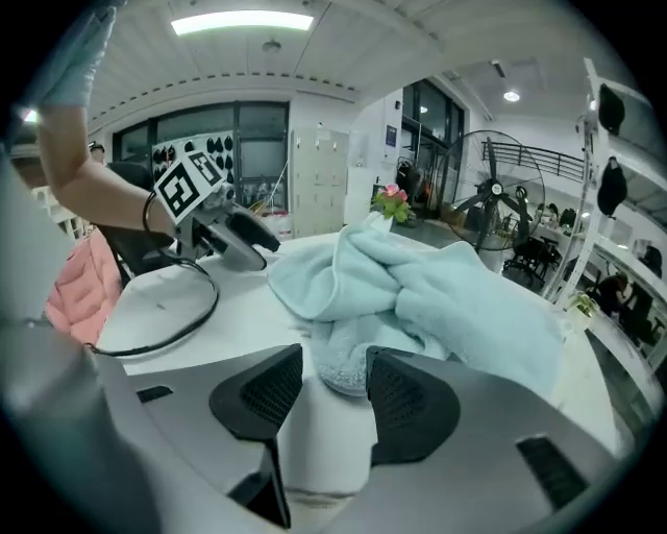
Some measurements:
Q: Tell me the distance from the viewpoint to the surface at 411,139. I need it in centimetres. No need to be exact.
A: Maybe 319 cm.
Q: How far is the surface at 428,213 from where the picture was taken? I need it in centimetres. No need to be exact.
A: Estimated at 441 cm.
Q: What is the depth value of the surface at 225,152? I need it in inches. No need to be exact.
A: Depth: 81 in.
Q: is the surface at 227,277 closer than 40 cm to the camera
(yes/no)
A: yes
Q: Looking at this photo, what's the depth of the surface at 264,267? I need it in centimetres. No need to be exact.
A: Roughly 22 cm from the viewpoint.
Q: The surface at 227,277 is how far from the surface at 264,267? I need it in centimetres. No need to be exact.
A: Straight line: 6 cm.
